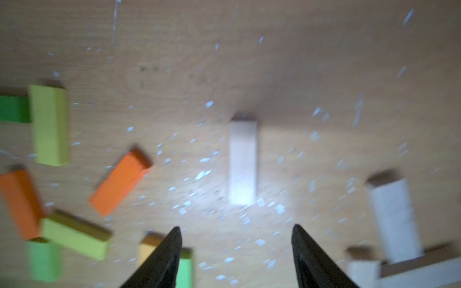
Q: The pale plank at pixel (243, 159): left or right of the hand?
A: Right
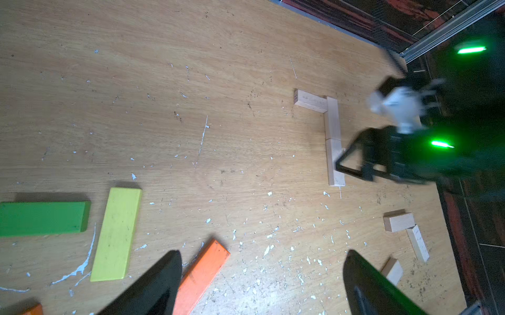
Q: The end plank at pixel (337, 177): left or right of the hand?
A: Right
